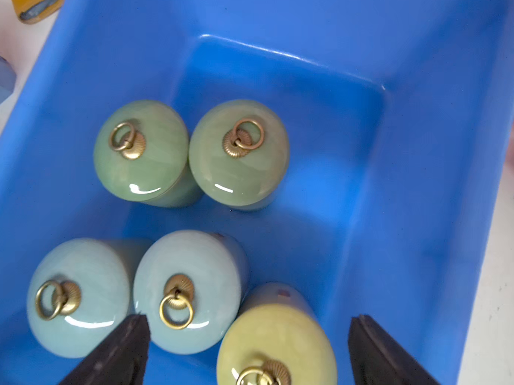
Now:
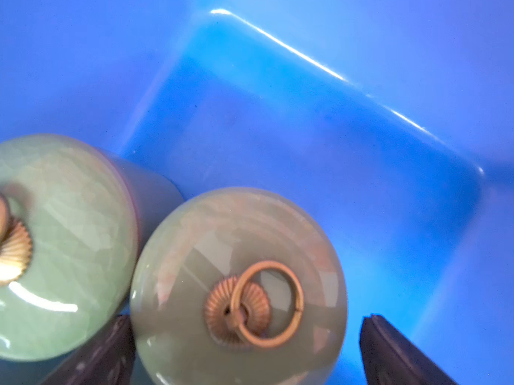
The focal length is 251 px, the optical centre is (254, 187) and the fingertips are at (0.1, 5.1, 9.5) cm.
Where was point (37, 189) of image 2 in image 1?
[144, 120]
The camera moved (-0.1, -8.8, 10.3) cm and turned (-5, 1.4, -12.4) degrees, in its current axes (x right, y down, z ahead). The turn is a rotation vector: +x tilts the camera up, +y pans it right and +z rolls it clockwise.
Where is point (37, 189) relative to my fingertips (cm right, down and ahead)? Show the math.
Match in image 1: (144, 120)
Lens distortion: small
Without the rotation = (144, 120) rotated by (5, -1.4, 12.4) degrees = (153, 71)
Disparity in y = 71 - 189 = -118 px
Pixels from centre = 71 - 187 = -116 px
Depth = (focal length * move down - pixels from centre * move ahead) / disparity = (251 * (-8.8) - (-116) * 10.3) / (-118) = (-2208.8 - (-1194.8)) / (-118) = -1014 / (-118) = 8.6 cm
Right of the camera = (x - centre x) * depth / focal length = (37 - 254) * 8.6 / 251 = -7.4 cm
Down from the camera = (y - centre y) * depth / focal length = (189 - 187) * 8.6 / 251 = 0.1 cm
Offset = (right, down, depth) - fingertips = (-7.4, 0.1, 8.6) - (0.1, 5.1, 9.5) = (-7.5, -5.0, -0.9) cm
Between the fingers? no
